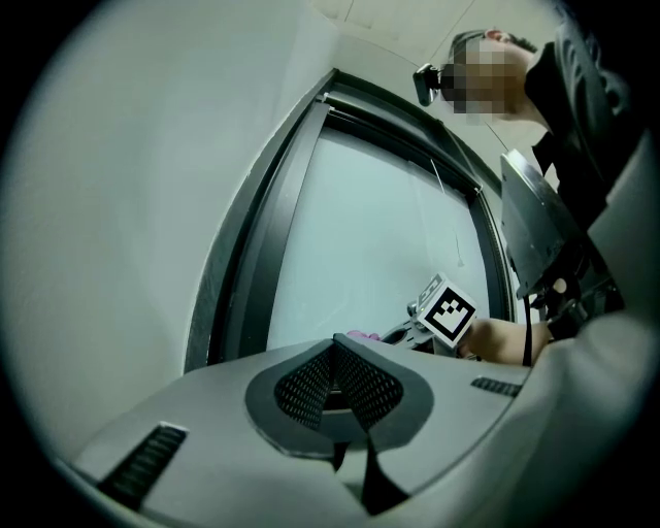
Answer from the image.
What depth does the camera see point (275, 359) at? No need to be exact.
Approx. 7 centimeters.
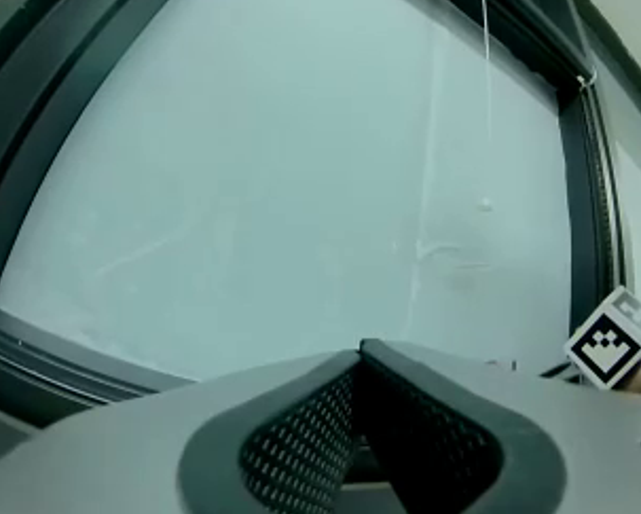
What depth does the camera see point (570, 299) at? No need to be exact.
Approx. 51 centimeters.
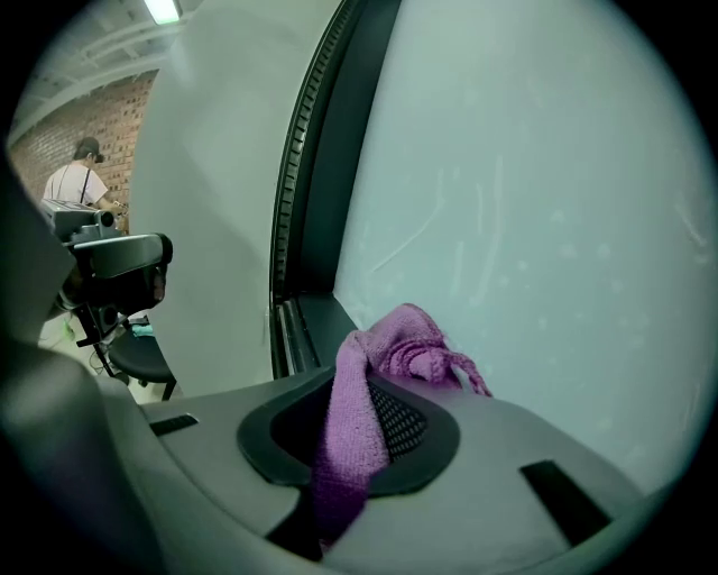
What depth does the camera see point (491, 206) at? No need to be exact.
Approx. 7 centimeters.
